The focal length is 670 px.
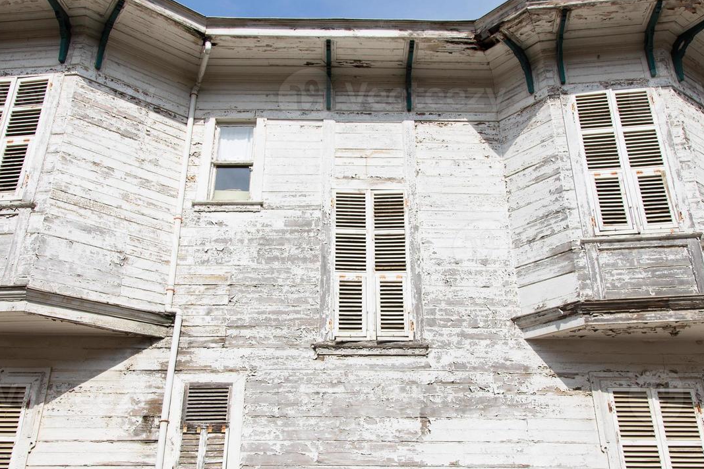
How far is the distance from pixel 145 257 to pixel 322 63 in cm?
414

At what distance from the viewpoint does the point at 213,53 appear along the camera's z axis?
1039cm

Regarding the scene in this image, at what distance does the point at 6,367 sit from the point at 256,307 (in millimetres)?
3159

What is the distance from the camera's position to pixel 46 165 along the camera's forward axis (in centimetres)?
884

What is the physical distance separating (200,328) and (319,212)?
2352mm

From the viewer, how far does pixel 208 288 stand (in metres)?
8.97

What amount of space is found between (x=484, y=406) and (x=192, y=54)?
6.74 m

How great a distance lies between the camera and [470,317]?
8.84 meters

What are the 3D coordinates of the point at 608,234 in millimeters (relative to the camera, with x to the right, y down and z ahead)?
(3373, -1, 8788)

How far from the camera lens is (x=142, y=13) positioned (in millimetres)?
9800

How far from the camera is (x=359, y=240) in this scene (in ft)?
30.9

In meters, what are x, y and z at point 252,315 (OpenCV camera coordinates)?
(-1.32, 1.08, 8.79)

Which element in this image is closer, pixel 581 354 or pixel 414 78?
pixel 581 354

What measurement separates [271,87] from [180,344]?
4.42 meters

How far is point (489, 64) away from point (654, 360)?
513 cm

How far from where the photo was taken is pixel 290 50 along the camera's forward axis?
10.4m

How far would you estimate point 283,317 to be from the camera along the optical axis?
345 inches

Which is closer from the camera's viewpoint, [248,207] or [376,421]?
[376,421]

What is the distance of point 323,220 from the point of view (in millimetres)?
9529

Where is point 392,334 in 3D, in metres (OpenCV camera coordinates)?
(0.53, 1.32, 8.72)

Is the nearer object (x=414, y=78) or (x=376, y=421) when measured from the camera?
(x=376, y=421)
